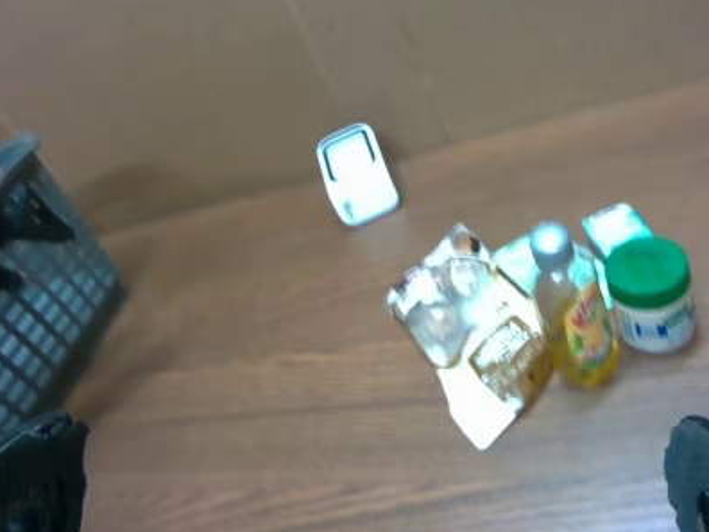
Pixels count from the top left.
How wide is the bottle seen at [580, 337], so I know how far to open the claw, in cm? Round it. Just the number.
5
Estimate the distance from the camera to the packet seen at [461, 307]. [cm] Round it. Just the number.
61
